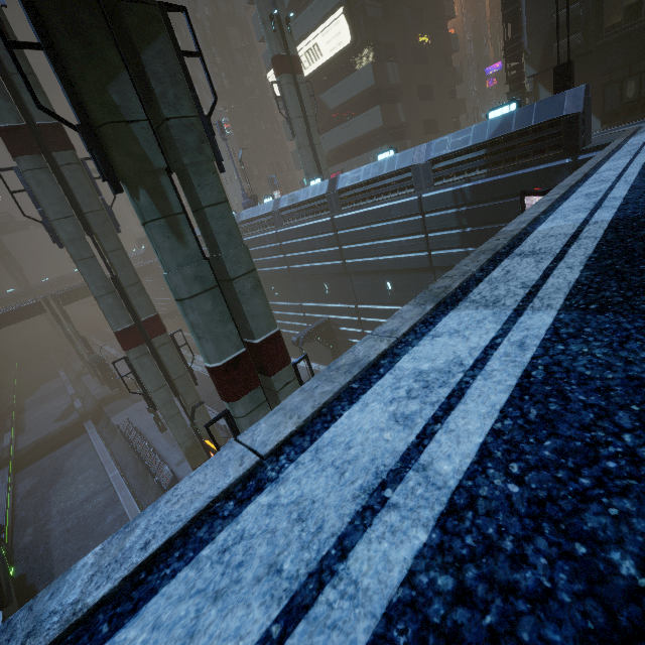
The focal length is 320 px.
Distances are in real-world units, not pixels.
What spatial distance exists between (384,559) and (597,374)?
1.26 m

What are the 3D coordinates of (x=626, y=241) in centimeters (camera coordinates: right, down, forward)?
(261, -70, 277)

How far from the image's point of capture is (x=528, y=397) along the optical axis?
4.81 ft

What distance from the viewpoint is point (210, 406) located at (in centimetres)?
2744

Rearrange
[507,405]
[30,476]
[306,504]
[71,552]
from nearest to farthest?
[306,504] < [507,405] < [71,552] < [30,476]

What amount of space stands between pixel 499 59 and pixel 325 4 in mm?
38568

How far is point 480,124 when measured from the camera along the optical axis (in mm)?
13461

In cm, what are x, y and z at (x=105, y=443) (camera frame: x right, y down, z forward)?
(-1932, 1080, 2869)

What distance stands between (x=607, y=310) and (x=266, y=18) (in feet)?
87.5

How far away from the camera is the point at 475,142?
13477 millimetres

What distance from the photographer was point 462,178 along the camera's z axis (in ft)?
49.5

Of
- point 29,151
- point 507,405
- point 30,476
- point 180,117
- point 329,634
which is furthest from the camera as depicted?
point 30,476

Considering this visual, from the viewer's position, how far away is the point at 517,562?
2.99 ft

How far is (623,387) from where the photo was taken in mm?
1363

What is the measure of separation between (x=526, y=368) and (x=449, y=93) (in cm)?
4375

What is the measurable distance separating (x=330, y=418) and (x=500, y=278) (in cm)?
209

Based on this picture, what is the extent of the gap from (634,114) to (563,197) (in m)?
21.4

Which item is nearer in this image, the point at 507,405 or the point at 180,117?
the point at 507,405

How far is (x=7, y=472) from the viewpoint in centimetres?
2802

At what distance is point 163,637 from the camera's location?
1.00 m

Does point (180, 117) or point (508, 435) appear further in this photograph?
point (180, 117)

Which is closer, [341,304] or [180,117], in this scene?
[180,117]

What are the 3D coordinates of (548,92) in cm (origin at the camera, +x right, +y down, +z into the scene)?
(1406, -1431, 2005)
